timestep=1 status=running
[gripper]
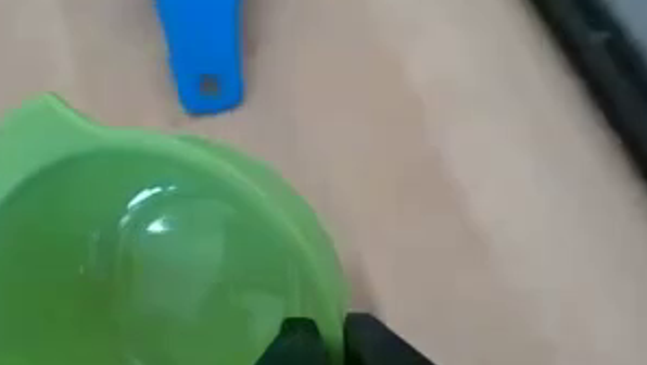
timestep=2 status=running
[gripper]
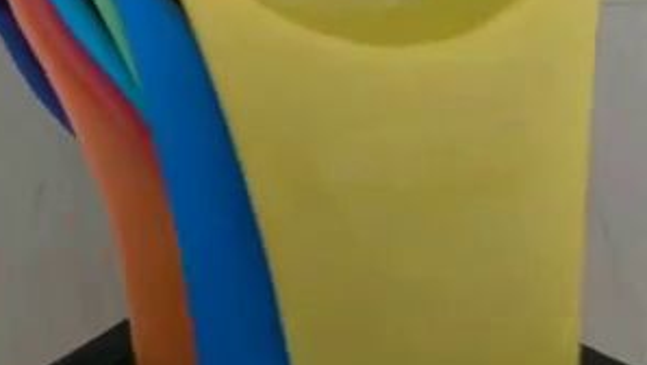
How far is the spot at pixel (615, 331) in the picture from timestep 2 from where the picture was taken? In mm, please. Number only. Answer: 158
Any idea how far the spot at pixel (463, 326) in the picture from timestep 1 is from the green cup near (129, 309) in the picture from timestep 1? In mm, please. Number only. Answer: 155
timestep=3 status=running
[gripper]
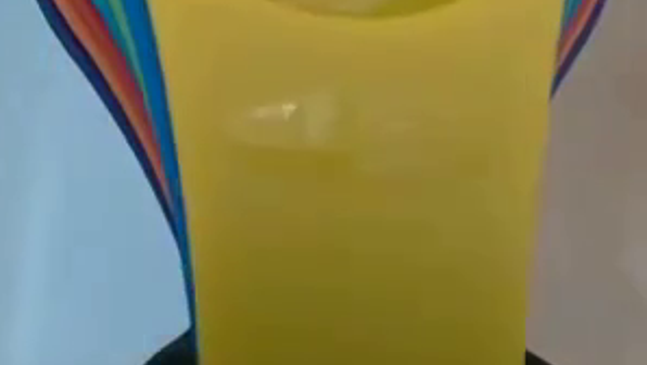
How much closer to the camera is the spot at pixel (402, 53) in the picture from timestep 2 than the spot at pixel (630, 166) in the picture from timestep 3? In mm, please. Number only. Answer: 197
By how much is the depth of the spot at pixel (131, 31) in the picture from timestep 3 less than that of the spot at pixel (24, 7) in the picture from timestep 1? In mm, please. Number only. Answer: 281
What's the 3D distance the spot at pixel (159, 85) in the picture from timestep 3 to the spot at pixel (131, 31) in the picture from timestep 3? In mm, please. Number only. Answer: 9
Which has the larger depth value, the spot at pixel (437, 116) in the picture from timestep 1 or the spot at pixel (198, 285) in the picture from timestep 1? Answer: spot at pixel (437, 116) in the picture from timestep 1
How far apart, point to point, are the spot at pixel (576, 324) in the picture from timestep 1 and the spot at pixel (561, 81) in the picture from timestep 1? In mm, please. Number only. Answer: 105
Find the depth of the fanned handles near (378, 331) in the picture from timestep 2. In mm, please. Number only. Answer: 80
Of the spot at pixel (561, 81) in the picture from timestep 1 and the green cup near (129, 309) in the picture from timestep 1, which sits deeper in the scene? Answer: spot at pixel (561, 81) in the picture from timestep 1
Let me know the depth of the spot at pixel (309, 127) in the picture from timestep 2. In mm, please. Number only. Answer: 75
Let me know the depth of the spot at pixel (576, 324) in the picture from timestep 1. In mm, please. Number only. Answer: 254
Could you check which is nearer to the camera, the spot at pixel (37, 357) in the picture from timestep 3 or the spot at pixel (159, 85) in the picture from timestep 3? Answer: spot at pixel (159, 85) in the picture from timestep 3
